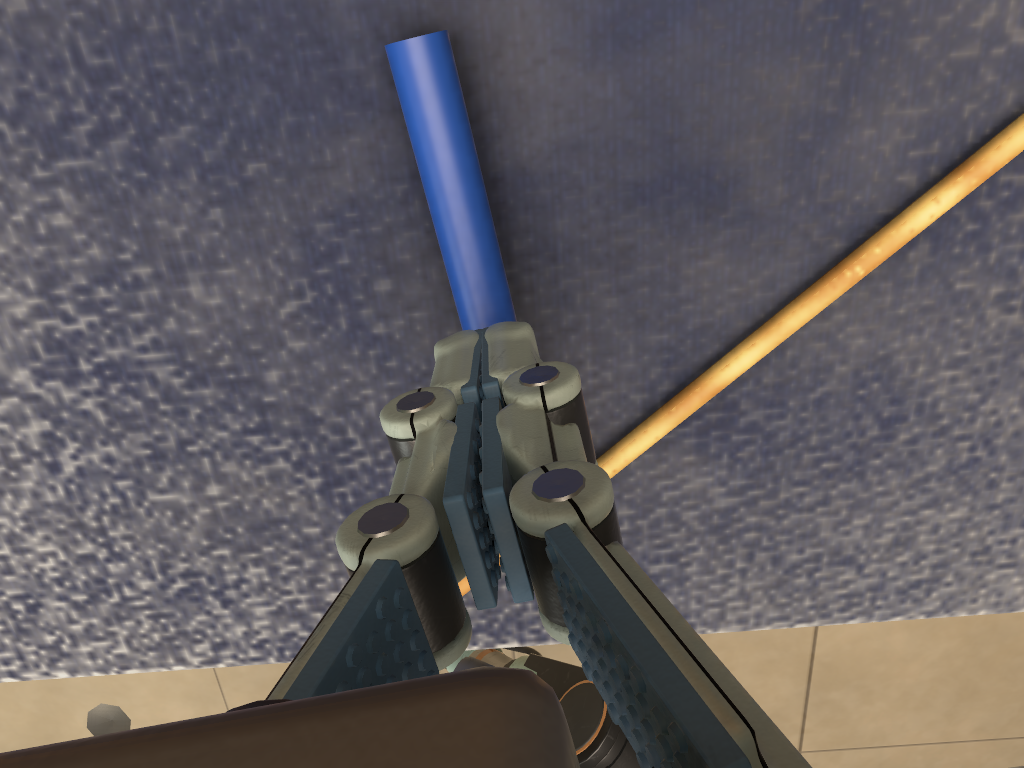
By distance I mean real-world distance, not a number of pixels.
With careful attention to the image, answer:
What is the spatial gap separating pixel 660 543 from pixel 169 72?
209mm

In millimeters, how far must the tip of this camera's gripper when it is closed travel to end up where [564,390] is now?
33

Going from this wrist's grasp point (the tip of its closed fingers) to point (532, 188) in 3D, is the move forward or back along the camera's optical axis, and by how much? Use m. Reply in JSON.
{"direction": "forward", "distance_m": 0.033}

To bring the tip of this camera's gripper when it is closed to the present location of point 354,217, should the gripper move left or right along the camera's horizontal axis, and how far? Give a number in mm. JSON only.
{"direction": "left", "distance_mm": 40}

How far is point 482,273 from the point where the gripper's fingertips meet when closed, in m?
0.044

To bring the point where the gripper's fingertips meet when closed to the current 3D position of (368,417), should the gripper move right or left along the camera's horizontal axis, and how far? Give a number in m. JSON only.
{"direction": "left", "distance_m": 0.042}

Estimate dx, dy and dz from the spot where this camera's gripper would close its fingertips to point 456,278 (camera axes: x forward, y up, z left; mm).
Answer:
(30, 33, 11)

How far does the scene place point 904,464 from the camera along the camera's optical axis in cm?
24.6

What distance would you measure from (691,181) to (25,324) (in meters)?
0.201

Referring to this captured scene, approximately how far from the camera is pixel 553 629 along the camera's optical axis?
0.117 metres

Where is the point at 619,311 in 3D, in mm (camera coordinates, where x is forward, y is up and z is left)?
(222, 22, -32)

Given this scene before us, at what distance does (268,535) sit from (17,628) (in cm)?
10.6

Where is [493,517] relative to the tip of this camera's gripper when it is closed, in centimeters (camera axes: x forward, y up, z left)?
(-5.3, -1.7, -0.2)

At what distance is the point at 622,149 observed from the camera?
201 millimetres

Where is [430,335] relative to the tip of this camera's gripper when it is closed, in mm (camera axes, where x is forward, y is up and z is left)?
(52, 19, 20)

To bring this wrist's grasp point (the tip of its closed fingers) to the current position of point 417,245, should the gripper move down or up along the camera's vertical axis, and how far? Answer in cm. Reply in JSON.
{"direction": "up", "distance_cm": 4.4}

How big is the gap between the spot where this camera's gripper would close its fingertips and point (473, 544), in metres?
0.056

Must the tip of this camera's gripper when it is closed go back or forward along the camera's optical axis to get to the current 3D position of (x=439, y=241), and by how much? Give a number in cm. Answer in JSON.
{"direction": "forward", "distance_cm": 2.8}

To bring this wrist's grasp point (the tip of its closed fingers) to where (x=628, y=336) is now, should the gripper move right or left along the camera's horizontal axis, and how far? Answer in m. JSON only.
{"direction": "right", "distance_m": 0.040}

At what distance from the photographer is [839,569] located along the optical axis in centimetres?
26.5
